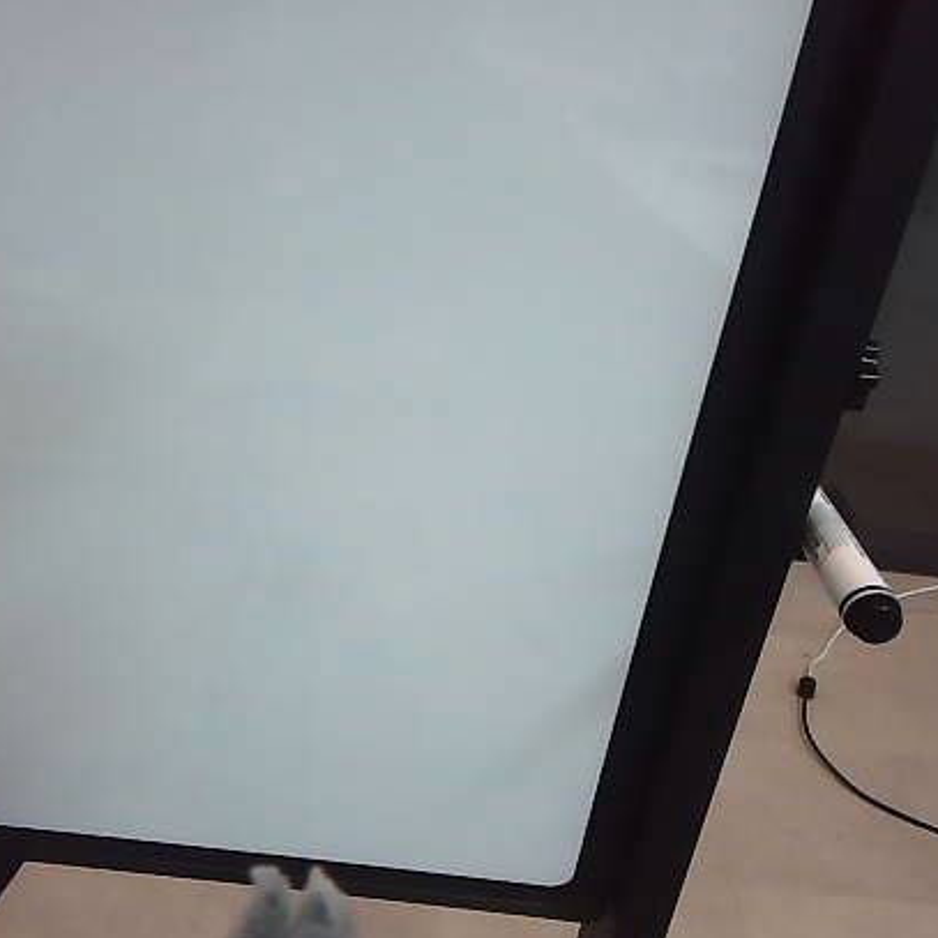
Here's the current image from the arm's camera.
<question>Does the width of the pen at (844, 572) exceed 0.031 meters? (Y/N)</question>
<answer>N</answer>
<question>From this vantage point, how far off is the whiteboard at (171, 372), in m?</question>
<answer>It's 0.329 meters away.</answer>
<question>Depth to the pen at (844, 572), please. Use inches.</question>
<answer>I'd estimate 12.1 inches.</answer>
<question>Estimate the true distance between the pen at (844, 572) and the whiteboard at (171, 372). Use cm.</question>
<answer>Best guess: 21.2 centimeters.</answer>
